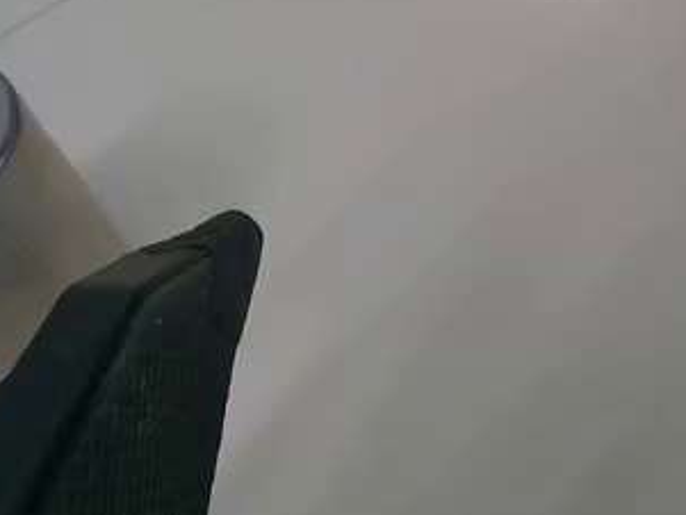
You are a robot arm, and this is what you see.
Which has the larger distance to the camera, point [240, 317] or point [12, 299]? Reply in plain English. -> Point [12, 299].
Find the distance between point [144, 434] and the camera. (in cm) Reply in plain English. -> Close to 7.5 cm.
Tell me the distance between the camera and point [39, 352]. (in cm) Reply in plain English. -> Depth: 7.4 cm.
How far is point [14, 233] from me, looking through this camera, in cm? Reply in plain English. -> Its depth is about 16.5 cm.
the depth at point [105, 447], in cm? Reply in plain English. -> Point [105, 447] sits about 7.0 cm away.
At what distance from the camera does point [33, 292] appear, in cm? Reply in plain English. -> Roughly 17.6 cm from the viewpoint.
